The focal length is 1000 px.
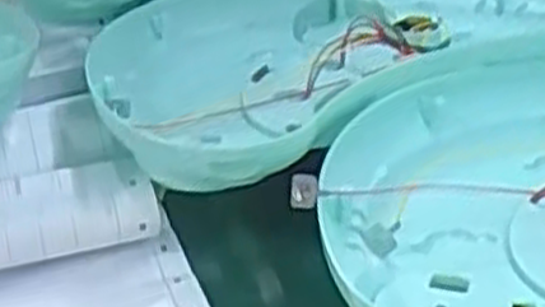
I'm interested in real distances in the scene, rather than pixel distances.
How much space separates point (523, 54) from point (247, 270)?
0.626 feet

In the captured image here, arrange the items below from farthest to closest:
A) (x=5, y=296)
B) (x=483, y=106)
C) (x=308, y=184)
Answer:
(x=483, y=106) → (x=5, y=296) → (x=308, y=184)

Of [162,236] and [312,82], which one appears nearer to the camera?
[162,236]

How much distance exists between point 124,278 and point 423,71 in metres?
0.18

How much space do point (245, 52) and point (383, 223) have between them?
0.21 meters

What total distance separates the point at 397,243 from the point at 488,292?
0.157ft

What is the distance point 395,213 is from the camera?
17.41 inches

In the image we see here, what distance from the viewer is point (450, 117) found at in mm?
515

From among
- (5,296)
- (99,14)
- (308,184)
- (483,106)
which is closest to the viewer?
(308,184)

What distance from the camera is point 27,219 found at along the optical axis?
0.47 metres

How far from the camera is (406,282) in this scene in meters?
0.42

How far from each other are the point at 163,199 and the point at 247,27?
0.19 metres

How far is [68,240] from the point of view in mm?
482

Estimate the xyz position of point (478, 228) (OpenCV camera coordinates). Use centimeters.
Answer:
(9.3, 3.4, 45.6)

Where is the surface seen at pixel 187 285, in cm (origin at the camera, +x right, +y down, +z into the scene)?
(-4.1, 6.3, 47.8)

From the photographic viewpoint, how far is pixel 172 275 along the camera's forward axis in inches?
19.00

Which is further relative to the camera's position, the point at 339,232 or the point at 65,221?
the point at 65,221

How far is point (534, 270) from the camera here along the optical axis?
41.9cm

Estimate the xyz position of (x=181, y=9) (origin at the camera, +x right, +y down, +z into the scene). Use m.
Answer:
(-0.056, -0.089, 0.618)

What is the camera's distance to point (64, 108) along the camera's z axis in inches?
21.59

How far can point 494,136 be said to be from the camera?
0.53 meters

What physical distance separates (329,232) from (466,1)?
11.07 inches
